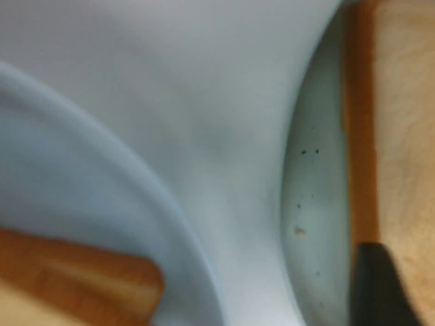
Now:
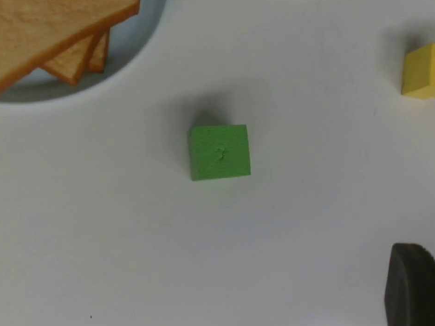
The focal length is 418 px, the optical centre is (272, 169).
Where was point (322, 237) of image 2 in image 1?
out of view
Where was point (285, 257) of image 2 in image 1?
out of view
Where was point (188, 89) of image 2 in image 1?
out of view
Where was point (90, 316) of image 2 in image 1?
out of view
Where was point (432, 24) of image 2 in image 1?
out of view
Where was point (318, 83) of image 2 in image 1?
out of view
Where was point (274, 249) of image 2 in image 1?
out of view
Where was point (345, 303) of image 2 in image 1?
out of view
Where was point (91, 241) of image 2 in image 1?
out of view
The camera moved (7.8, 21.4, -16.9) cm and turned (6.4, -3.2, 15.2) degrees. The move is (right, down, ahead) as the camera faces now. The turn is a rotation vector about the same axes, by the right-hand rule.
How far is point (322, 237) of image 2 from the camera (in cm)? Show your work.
Match in image 1: out of view, so can't triangulate
Depth ≈ 32.1 cm
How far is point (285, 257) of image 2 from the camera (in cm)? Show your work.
Match in image 1: out of view, so can't triangulate
Depth ≈ 31.0 cm
